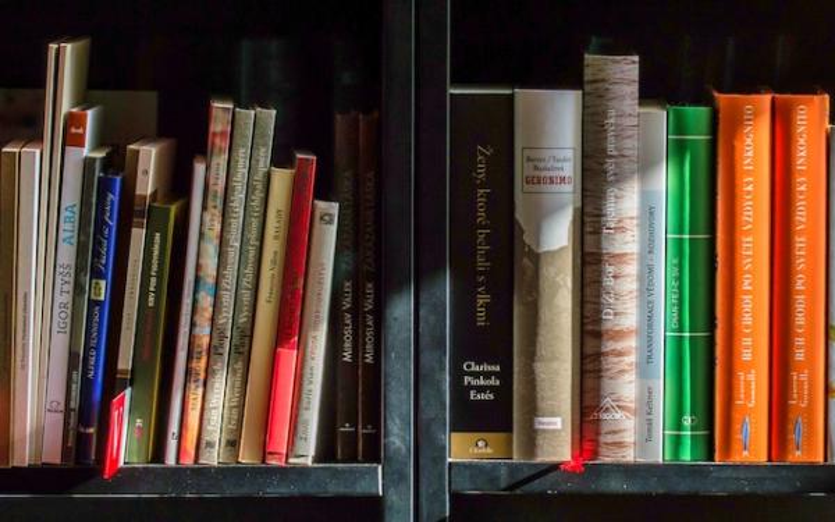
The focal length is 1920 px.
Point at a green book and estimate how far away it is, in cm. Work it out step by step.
Location: (689, 287)
Edge pixels: (686, 460), (689, 109)
Apparent size = √((689 − 686)² + (460 − 109)²) = 351 px
Actual size ≈ 19.9 cm
Distance from the camera = focal length × actual size / apparent size = 1920 × 19.9 / 351 = 108.9 cm
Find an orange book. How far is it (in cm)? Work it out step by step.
Location: (800, 276)
Edge pixels: (798, 460), (800, 95)
Apparent size = √((800 − 798)² + (460 − 95)²) = 365 px
Actual size ≈ 20.6 cm
Distance from the camera = focal length × actual size / apparent size = 1920 × 20.6 / 365 = 108.4 cm
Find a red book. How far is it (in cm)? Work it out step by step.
Location: (290, 311)
Edge pixels: (276, 461), (306, 155)
Apparent size = √((306 − 276)² + (461 − 155)²) = 307 px
Actual size ≈ 17.3 cm
Distance from the camera = focal length × actual size / apparent size = 1920 × 17.3 / 307 = 108.2 cm
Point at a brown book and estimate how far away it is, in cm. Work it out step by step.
Location: (369, 288)
Edge pixels: (369, 116), (369, 458)
Apparent size = 458 − 116 = 342 px
Actual size ≈ 19.6 cm
Distance from the camera = focal length × actual size / apparent size = 1920 × 19.6 / 342 = 110.0 cm
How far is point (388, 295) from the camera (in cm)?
107.2
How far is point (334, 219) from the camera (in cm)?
108.2
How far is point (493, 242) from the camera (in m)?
1.085
